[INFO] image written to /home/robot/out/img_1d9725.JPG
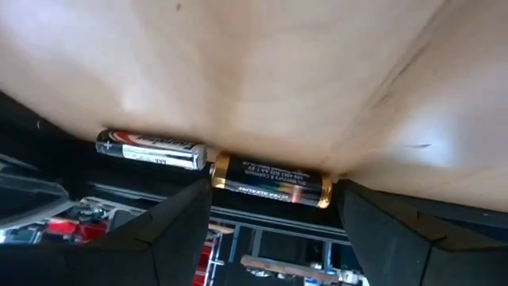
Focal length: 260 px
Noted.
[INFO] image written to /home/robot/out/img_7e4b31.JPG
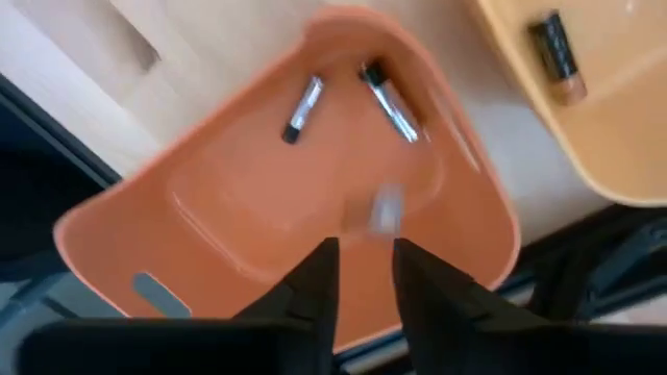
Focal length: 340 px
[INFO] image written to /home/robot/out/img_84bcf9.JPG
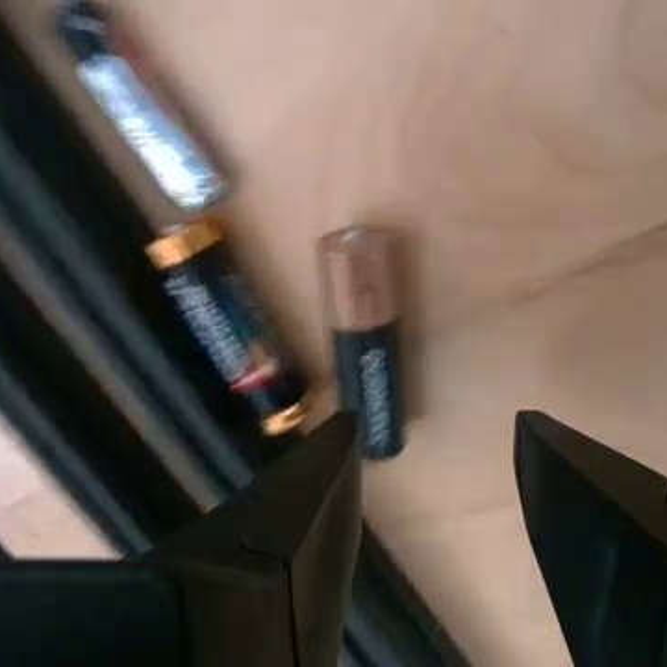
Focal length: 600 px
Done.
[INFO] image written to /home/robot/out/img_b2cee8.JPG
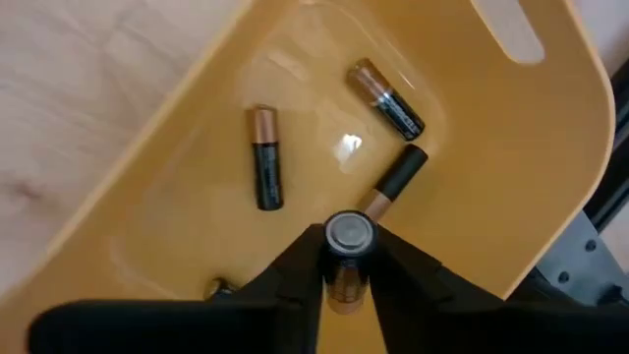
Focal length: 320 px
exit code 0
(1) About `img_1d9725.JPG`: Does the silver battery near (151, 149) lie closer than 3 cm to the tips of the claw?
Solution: Nope
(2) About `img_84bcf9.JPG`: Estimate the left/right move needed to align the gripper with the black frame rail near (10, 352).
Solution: That's 10.7 cm left.
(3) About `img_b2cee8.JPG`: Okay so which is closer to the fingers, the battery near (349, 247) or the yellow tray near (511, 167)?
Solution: I'd say the battery.
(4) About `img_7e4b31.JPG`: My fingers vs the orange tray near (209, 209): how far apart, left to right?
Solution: About 10.2 cm left.
